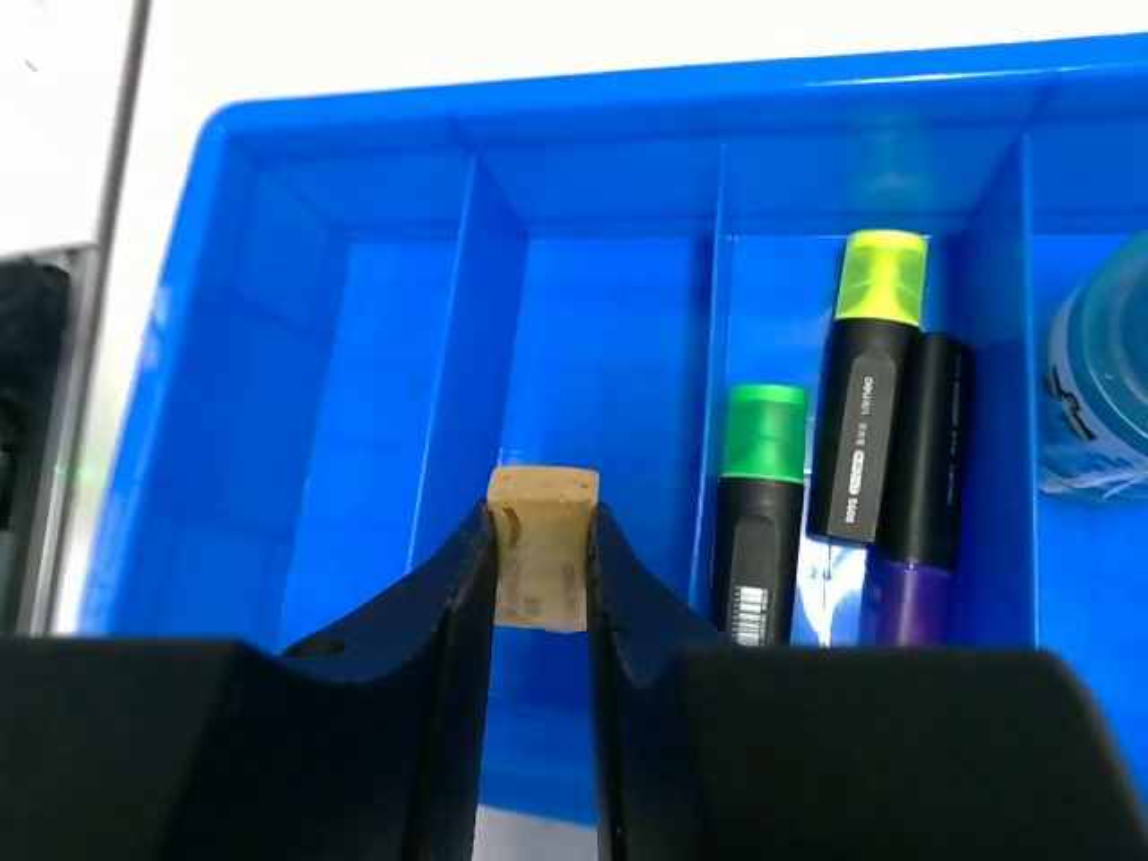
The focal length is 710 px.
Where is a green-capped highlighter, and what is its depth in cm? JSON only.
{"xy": [766, 512], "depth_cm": 22.1}
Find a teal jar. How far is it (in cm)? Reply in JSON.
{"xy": [1098, 386], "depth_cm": 16.0}
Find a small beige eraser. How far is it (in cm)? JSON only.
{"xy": [542, 539], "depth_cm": 13.4}
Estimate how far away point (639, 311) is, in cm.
26.5
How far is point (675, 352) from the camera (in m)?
0.258
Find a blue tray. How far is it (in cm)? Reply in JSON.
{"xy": [359, 359], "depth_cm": 29.0}
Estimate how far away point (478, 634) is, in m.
0.115
